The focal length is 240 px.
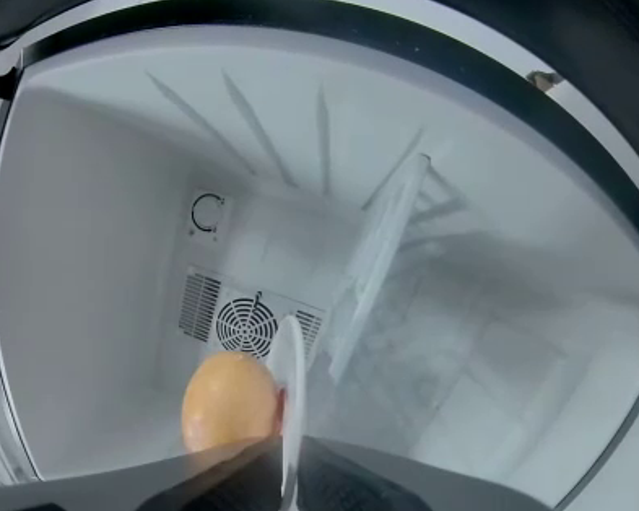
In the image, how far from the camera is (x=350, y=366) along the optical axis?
0.938 feet

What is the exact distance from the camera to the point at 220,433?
110mm

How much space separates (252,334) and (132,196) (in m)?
0.204

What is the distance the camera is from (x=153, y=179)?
0.225m

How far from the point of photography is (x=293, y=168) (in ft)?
0.647

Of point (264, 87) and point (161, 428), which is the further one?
point (161, 428)

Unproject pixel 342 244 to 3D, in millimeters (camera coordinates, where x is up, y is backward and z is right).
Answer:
(12, -285, 26)

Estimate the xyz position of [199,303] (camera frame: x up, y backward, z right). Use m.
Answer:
(-0.058, -0.290, -0.155)

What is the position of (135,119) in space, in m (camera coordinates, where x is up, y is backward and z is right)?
(0.108, -0.149, -0.128)

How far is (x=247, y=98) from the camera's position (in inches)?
4.27

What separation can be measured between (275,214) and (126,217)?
0.522 ft

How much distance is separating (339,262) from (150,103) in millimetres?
227

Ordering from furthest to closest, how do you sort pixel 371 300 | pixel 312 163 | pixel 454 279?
pixel 454 279, pixel 312 163, pixel 371 300

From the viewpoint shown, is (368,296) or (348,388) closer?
(368,296)

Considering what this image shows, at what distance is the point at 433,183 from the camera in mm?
134

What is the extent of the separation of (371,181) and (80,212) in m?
0.227

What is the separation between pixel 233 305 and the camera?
0.937 feet

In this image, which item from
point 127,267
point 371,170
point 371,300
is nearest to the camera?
point 371,300

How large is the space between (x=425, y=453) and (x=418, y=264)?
0.222 m

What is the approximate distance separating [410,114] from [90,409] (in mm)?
378

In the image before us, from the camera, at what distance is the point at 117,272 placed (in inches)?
8.19

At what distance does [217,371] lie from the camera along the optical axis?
124 mm

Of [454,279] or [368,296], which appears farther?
[454,279]
